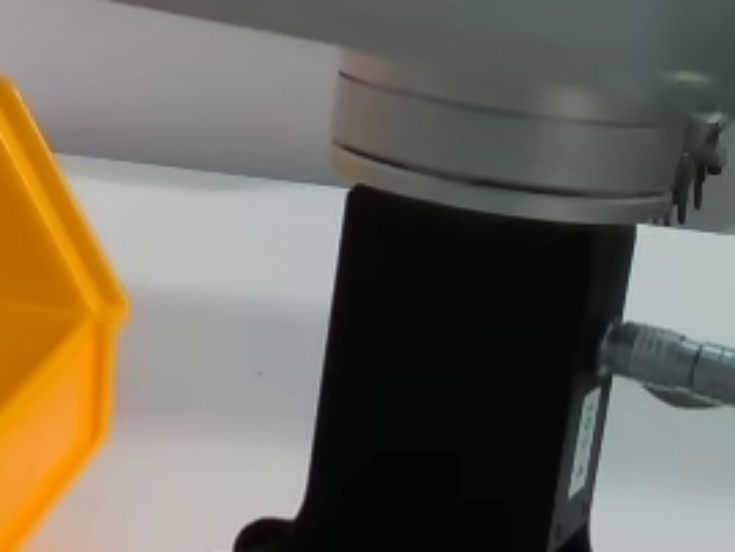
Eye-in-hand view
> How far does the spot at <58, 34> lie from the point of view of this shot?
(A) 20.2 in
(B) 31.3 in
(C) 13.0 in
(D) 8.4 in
B
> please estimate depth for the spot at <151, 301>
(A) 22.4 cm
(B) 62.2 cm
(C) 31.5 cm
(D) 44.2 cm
B
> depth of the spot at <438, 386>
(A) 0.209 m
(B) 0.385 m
A
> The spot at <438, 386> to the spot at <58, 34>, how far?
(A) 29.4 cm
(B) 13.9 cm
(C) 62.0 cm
C
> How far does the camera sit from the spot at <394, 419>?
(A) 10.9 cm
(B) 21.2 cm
B
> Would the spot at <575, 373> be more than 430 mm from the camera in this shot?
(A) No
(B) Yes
A
